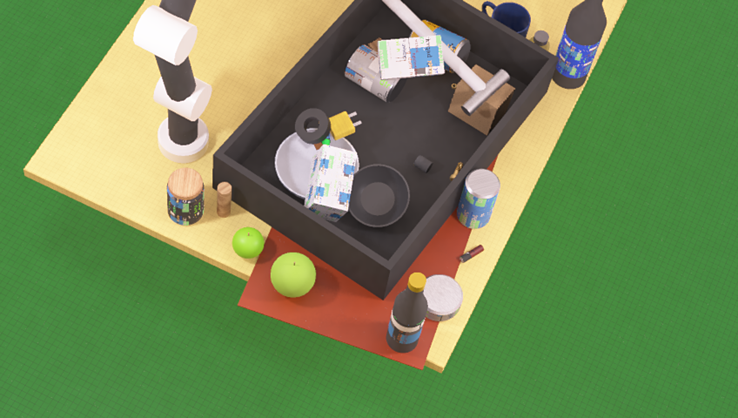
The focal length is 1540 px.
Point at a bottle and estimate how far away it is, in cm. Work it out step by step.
Location: (408, 315)
Edges: (392, 308), (424, 316)
Apparent span = sqrt((424 - 392)^2 + (316 - 308)^2) = 33 px
Physical span: about 5.8 cm
Distance = focal length * physical span / apparent span = 1540 * 5.8 / 33 = 270.7 cm
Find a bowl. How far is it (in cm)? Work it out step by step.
Location: (379, 195)
Edges: (375, 226), (384, 164)
Apparent span = sqrt((384 - 375)^2 + (226 - 164)^2) = 63 px
Physical span: about 12.0 cm
Distance = focal length * physical span / apparent span = 1540 * 12.0 / 63 = 293.3 cm
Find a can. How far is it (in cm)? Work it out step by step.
Location: (442, 297)
Edges: (443, 274), (443, 320)
Apparent span = 320 - 274 = 46 px
Physical span: about 8.8 cm
Distance = focal length * physical span / apparent span = 1540 * 8.8 / 46 = 294.6 cm
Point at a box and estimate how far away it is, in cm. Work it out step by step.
Location: (330, 182)
Edges: (324, 219), (336, 147)
Apparent span = sqrt((336 - 324)^2 + (219 - 147)^2) = 73 px
Physical span: about 13.5 cm
Distance = focal length * physical span / apparent span = 1540 * 13.5 / 73 = 284.8 cm
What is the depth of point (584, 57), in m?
3.07
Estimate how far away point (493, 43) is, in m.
3.12
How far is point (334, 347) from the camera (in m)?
3.57
